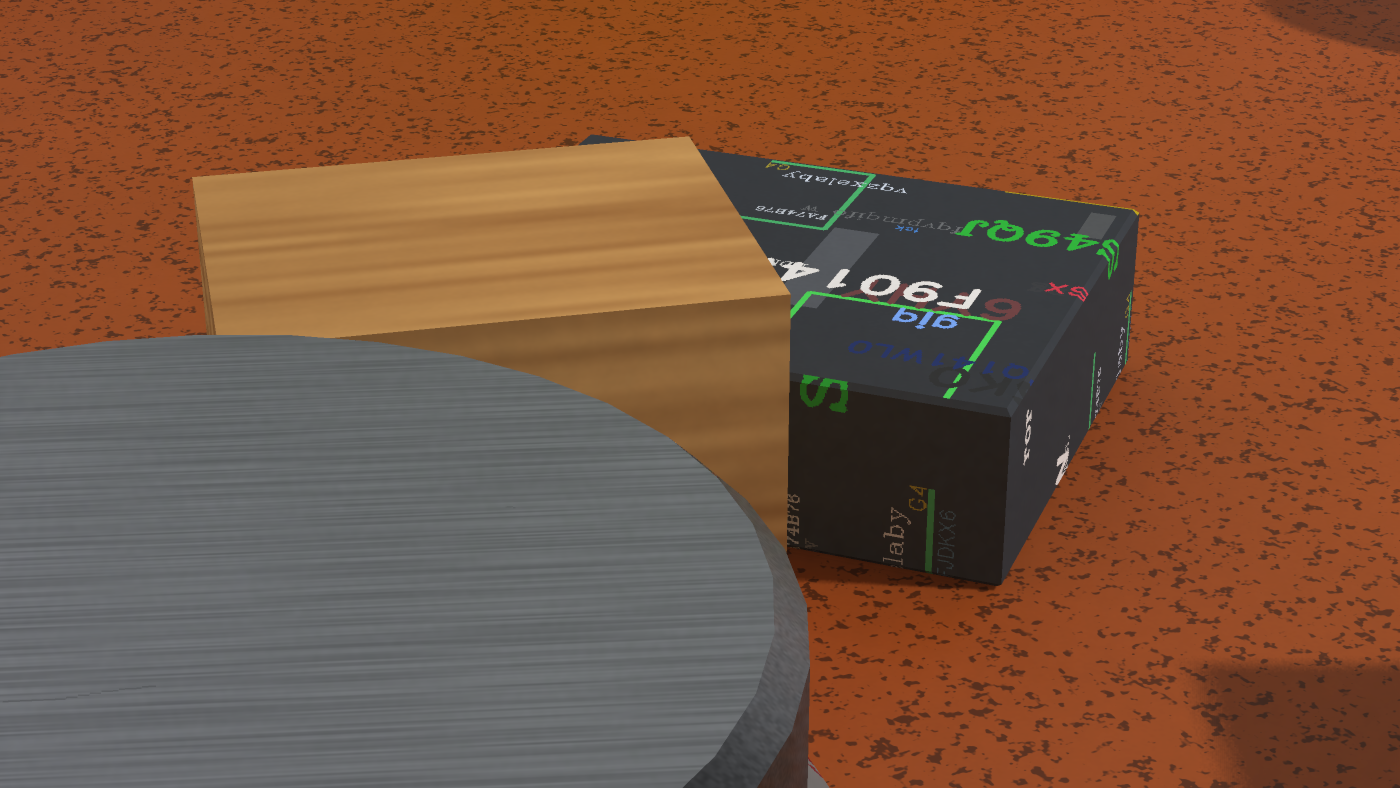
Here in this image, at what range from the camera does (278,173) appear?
0.993ft

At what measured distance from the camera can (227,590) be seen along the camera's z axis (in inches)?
5.86

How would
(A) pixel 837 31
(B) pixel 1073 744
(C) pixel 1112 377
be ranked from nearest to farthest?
(B) pixel 1073 744, (C) pixel 1112 377, (A) pixel 837 31

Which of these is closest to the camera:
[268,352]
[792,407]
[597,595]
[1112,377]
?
[597,595]

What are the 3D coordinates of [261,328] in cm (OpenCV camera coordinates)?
(-4.4, -0.7, 26.4)

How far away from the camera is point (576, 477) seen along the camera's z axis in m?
0.161

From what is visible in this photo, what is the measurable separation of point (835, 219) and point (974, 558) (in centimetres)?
6.7

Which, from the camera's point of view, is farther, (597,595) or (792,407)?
(792,407)

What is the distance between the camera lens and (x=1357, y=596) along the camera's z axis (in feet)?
1.097

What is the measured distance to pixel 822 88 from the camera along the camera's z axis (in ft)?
1.667

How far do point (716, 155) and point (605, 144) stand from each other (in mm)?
94

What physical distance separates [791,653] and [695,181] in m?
0.161

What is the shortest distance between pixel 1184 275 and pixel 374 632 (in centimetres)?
30.0

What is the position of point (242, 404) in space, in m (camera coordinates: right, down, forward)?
(-0.030, 0.001, 0.170)

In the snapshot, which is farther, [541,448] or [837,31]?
[837,31]

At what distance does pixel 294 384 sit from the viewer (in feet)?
0.567

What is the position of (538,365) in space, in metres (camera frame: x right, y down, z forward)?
(-0.017, -0.003, 0.269)

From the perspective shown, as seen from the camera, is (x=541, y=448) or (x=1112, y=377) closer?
(x=541, y=448)

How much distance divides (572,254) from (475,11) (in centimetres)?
28.0

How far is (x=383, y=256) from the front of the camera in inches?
11.05

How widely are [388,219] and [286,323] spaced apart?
0.094ft

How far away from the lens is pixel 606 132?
486mm

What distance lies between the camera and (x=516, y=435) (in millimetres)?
166
